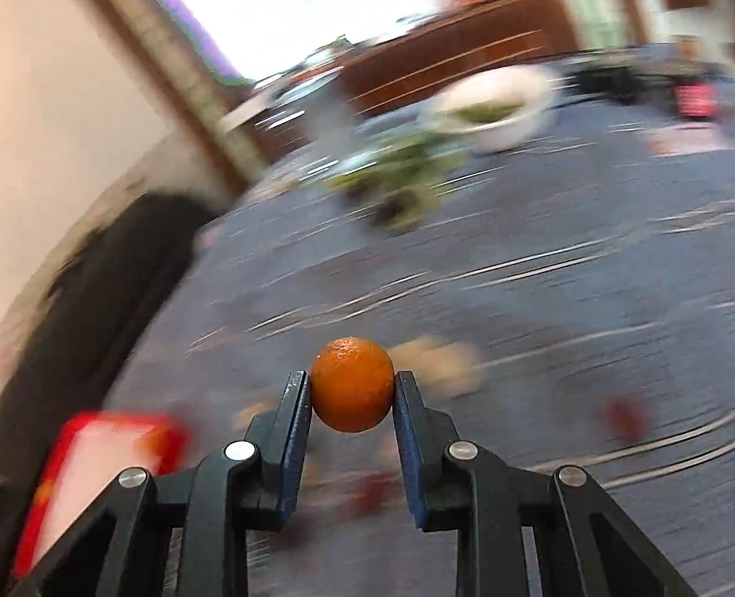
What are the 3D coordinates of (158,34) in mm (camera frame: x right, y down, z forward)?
(-839, -1070, 1013)

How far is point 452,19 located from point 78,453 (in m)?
1.228

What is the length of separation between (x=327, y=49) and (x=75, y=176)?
1077 millimetres

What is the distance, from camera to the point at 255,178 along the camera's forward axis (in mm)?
1572

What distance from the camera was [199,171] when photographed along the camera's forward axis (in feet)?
5.222

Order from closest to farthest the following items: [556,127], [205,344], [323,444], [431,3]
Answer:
[323,444] < [556,127] < [205,344] < [431,3]

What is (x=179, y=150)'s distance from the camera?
148.8cm

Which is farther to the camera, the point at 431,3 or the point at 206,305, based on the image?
the point at 431,3

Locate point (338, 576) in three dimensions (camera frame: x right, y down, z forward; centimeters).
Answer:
(-1.4, 15.4, 15.9)

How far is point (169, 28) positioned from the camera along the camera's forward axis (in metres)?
0.954

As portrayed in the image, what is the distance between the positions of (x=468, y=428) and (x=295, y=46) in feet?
4.572

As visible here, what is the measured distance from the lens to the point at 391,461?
20.0cm

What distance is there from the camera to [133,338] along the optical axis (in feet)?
3.192

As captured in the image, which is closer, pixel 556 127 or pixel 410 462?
pixel 410 462

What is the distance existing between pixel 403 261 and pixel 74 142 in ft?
4.921

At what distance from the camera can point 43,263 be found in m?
0.924

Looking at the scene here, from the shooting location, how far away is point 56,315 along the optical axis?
843 mm
